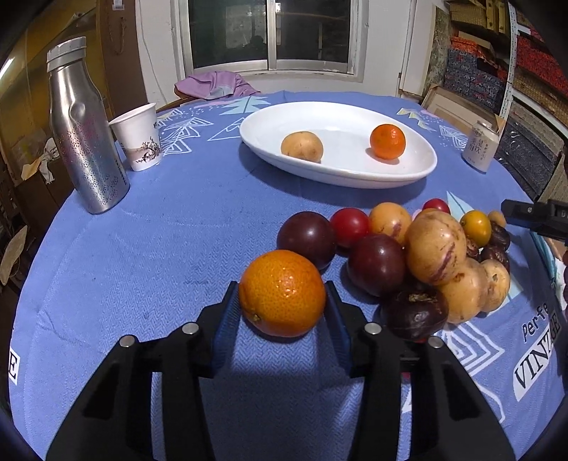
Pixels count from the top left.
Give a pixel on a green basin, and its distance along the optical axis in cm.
I don't see a green basin.

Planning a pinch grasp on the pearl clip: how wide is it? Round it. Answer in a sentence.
I can't answer that: there isn't a pearl clip in the photo.

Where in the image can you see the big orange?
<282, 293>

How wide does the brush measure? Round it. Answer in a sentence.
I'd need a view that shows the brush, and this one doesn't.

